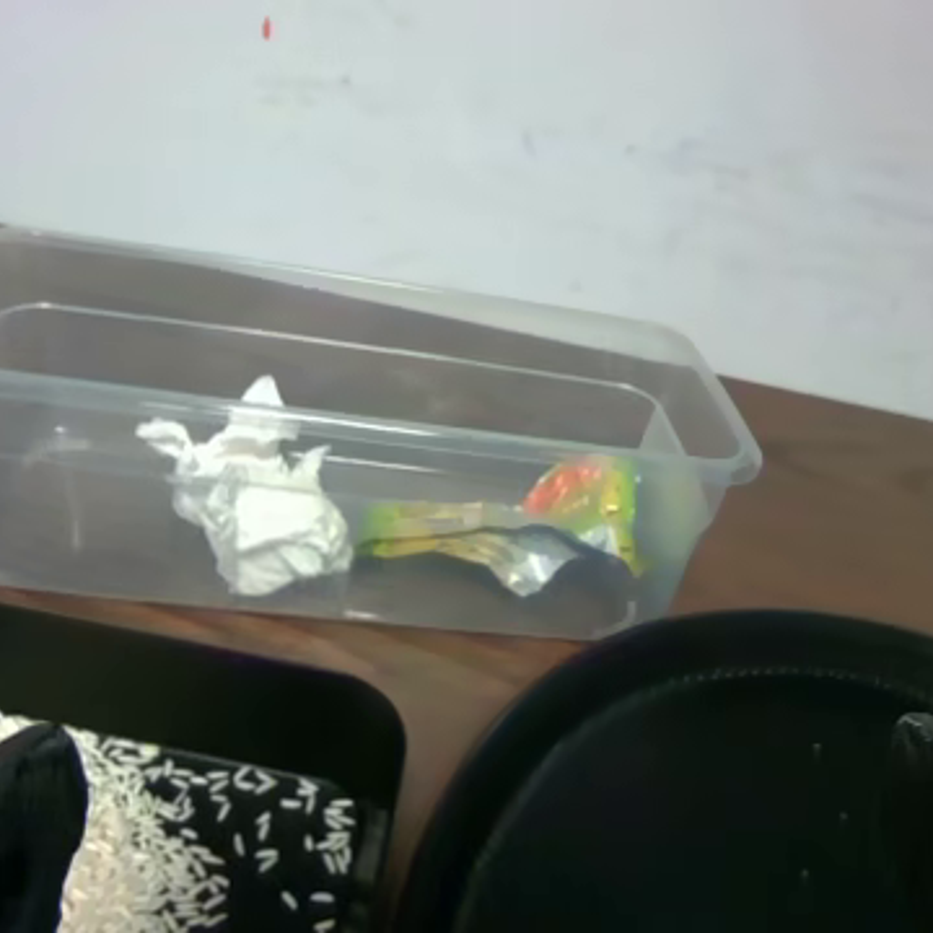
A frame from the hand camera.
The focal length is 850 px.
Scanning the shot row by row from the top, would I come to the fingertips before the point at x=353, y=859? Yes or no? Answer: Yes.
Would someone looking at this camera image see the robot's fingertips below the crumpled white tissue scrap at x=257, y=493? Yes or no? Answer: Yes.
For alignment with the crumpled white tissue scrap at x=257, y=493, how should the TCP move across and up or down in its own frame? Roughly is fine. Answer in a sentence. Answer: To center the crumpled white tissue scrap at x=257, y=493 on the tool axis, the gripper moves 8 cm to the left and 7 cm down.
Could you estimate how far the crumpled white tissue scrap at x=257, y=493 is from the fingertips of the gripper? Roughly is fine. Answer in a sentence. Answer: The gap from the gripper tips to the crumpled white tissue scrap at x=257, y=493 is around 22 cm.
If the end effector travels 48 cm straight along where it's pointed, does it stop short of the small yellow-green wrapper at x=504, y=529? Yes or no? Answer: no
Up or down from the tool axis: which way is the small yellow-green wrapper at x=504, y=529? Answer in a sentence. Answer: In the gripper frame, the vertical direction toward the small yellow-green wrapper at x=504, y=529 is down.
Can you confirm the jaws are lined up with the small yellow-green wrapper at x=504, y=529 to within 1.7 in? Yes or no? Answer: no
